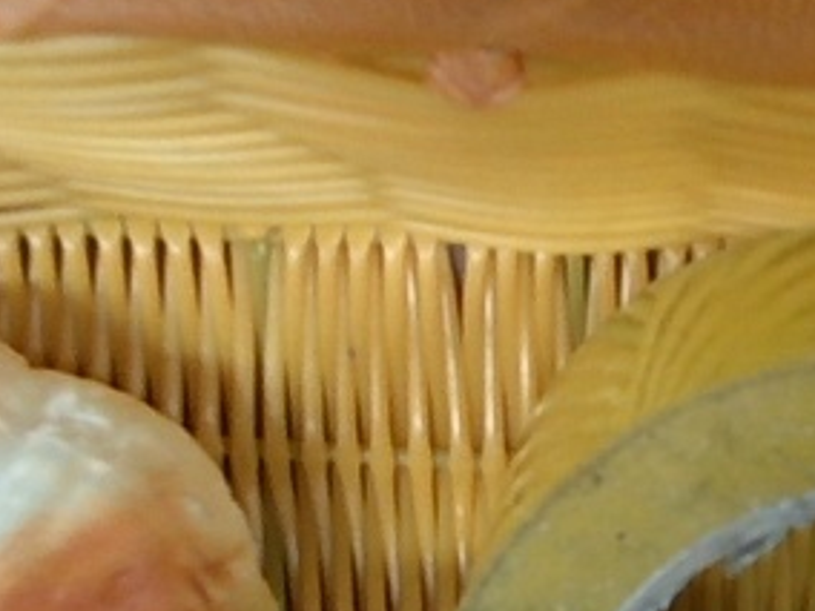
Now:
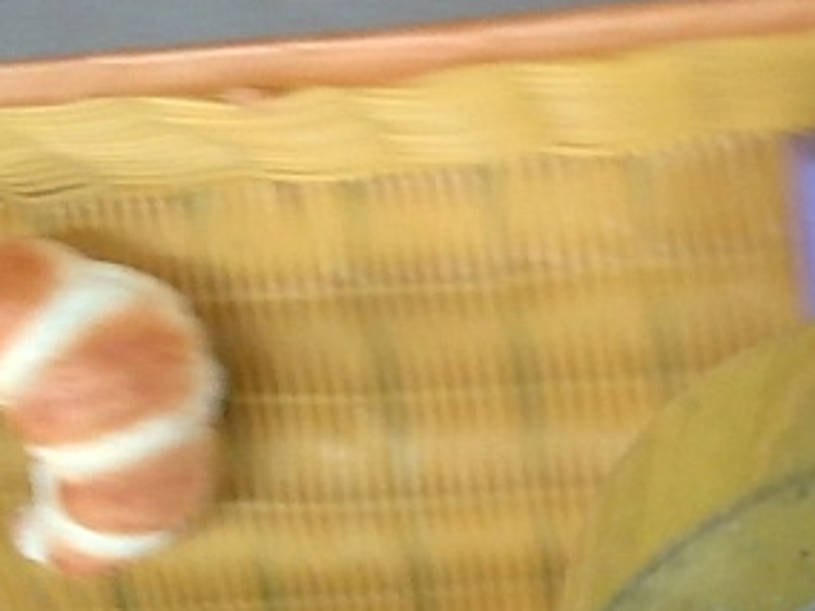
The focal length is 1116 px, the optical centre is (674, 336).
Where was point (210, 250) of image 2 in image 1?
[284, 359]
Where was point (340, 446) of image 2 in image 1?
out of view
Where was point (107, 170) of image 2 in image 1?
[91, 187]
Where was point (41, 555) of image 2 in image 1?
out of view
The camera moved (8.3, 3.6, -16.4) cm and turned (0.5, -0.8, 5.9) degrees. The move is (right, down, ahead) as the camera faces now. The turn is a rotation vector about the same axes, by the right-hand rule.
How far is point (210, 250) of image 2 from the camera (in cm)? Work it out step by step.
In image 1: (284, 359)
Lens distortion: small
Without the rotation = (284, 359) rotated by (-0.5, 0.8, -5.9) degrees = (306, 408)
Disparity in y = 408 − 250 = 158 px
Pixels from centre = 408 − 336 = 72 px
Depth = (focal length × move down − pixels from centre × move ahead) ÷ disparity = (1116 × 3.6 − 72 × (-16.4)) ÷ 158 = (4017.6 − (-1180.8)) ÷ 158 = 5198.4 ÷ 158 = 32.9 cm
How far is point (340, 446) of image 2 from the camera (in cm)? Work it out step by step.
In image 1: out of view, so can't triangulate
Depth ≈ 34.6 cm
